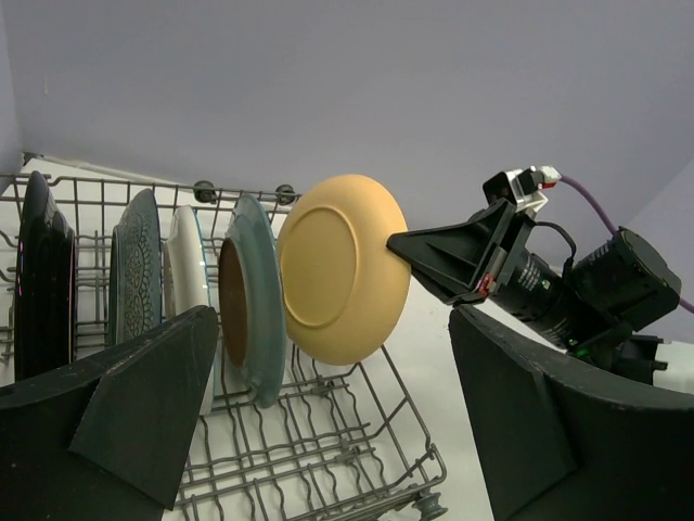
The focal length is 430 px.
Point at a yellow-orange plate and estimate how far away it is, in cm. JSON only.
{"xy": [345, 284], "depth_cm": 37.7}
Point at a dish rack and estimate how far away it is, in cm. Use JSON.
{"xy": [343, 450], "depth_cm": 46.8}
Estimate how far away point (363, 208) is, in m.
0.377
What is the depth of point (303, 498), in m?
0.418
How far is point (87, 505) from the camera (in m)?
0.080
